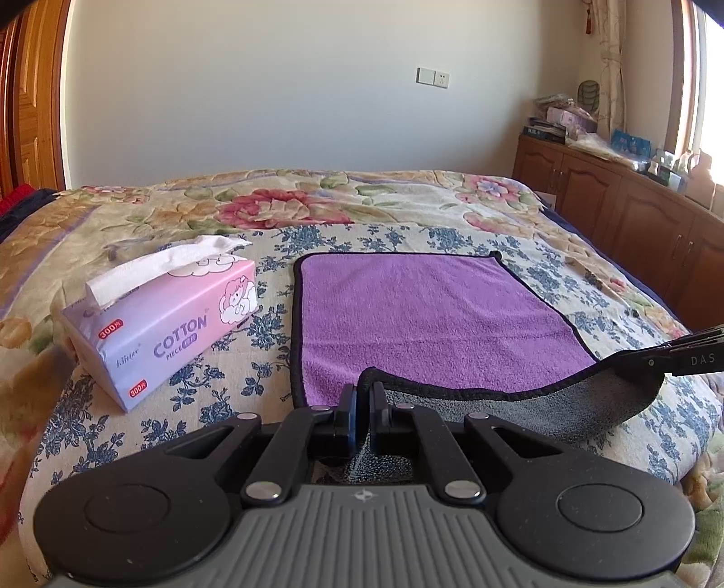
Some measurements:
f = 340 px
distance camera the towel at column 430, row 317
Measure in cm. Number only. 31.9
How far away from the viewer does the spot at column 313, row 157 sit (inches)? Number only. 59.3
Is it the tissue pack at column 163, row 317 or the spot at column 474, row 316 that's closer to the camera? tissue pack at column 163, row 317
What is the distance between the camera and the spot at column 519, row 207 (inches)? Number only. 33.7
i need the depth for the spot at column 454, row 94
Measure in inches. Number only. 56.6
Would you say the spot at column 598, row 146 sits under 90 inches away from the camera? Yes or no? Yes
